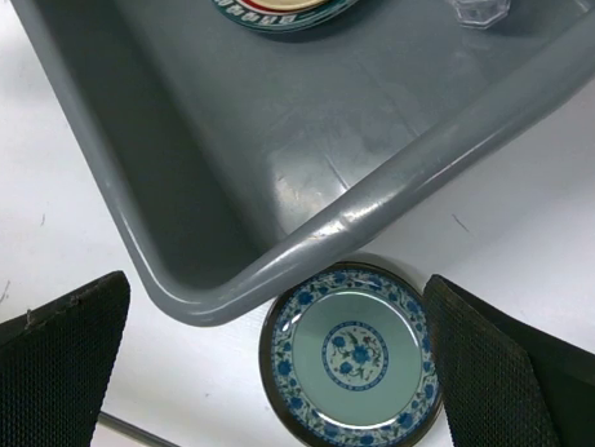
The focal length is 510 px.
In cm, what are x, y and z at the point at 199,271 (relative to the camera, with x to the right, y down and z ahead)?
(-6.5, 3.2, 33.3)

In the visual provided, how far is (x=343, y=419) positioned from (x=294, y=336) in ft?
0.24

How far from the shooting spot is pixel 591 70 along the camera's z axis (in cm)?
22.7

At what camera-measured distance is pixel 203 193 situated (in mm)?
415

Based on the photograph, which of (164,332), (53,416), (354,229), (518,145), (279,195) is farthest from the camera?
(164,332)

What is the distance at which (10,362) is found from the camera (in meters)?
0.09

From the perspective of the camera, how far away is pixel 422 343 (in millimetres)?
379

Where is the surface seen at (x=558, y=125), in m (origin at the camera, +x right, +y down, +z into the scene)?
(0.188, -0.070, 0.363)

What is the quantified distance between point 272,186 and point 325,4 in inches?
6.17

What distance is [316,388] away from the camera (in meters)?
0.41

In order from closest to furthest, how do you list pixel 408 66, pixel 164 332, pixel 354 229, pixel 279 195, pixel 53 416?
1. pixel 53 416
2. pixel 354 229
3. pixel 408 66
4. pixel 279 195
5. pixel 164 332

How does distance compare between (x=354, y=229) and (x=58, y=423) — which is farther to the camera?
(x=354, y=229)

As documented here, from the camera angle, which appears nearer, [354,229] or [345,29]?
[354,229]

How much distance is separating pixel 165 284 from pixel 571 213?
0.28 m

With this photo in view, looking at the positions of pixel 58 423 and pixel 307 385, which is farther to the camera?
pixel 307 385

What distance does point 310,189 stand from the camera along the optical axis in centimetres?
42.6

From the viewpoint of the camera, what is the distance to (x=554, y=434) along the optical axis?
0.07 meters

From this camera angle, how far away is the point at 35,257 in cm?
54.6

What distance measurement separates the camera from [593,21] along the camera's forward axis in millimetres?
225

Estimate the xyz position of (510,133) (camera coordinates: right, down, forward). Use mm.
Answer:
(100, -42, 237)

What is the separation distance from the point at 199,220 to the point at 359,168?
0.13 meters

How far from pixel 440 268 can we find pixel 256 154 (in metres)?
0.18

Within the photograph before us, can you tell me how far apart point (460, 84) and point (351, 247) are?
0.20 metres
